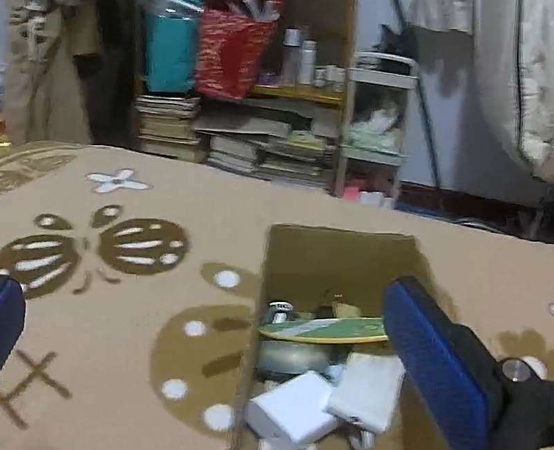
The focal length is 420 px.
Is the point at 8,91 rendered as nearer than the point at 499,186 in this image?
Yes

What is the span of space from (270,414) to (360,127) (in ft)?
3.578

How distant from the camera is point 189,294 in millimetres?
463

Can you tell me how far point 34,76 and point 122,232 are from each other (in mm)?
990

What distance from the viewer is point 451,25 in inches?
43.95

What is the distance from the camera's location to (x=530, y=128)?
78.7cm

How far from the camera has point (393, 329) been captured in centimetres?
11.4

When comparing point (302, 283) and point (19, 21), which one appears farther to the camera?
point (19, 21)

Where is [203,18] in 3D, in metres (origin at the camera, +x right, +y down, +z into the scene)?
(-0.202, -0.596, 1.114)

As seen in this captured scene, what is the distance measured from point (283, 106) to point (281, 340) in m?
1.088

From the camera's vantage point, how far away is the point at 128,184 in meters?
0.647

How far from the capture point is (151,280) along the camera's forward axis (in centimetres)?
47.1

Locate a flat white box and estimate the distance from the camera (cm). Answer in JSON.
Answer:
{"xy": [367, 388], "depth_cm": 31.3}

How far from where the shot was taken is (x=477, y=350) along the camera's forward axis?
8.4cm

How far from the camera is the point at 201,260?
0.513 metres

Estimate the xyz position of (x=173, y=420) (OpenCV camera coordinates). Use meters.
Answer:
(-0.080, 0.170, 0.328)

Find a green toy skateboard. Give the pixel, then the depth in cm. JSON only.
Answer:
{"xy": [323, 329], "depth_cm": 36.1}

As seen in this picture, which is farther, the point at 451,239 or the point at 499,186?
the point at 499,186

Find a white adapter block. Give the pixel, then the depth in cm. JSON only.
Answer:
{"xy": [292, 409], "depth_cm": 29.9}

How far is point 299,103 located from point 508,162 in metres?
0.846
